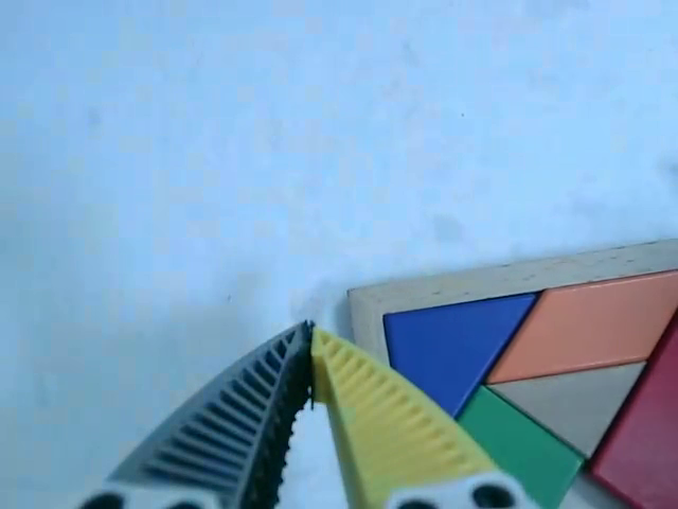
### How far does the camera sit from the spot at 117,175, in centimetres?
It's 17.2 centimetres away.

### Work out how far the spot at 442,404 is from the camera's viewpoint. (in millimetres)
Maybe 141 millimetres.

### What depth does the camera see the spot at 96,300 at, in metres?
Roughly 0.160 metres.

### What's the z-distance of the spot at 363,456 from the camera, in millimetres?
Its depth is about 85 millimetres.

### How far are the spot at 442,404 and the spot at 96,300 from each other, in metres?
About 0.116 metres, straight-line.

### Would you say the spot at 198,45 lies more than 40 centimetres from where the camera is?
No.

